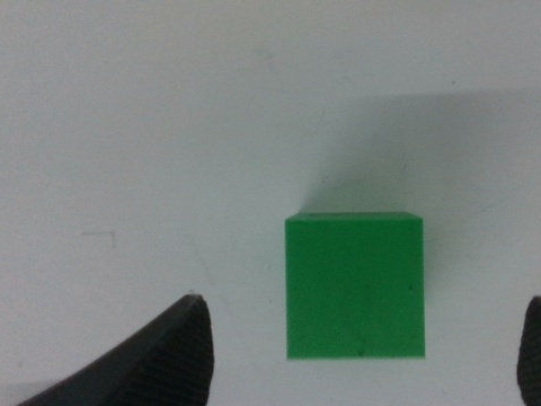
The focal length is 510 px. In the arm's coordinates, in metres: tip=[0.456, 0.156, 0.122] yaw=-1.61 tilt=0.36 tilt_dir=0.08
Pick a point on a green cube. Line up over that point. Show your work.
Green cube: at (354, 252)
Where the gripper would land: (362, 290)
Gap right in the image ≈ -0.004 m
Gap up in the image ≈ 0.014 m
Image right, in the arm's axes = (cos(yaw), sin(yaw)) = (cos(-1.61), sin(-1.61)) = (-0.039, -0.999)
Image up, in the arm's axes = (-sin(yaw), cos(yaw)) = (0.999, -0.039)
Move = gap right · image right + gap up · image up = -0.004 · (-0.039, -0.999) + 0.014 · (0.999, -0.039) = (0.014, 0.003) m
Goal = tip + move = (0.456, 0.156) + (0.014, 0.003) = (0.470, 0.159) m
Length of the move = √(0.014² + 0.003²) = 0.014 m
Lined up before moving (within 0.02 m)? 0.014 < 0.02, so yes
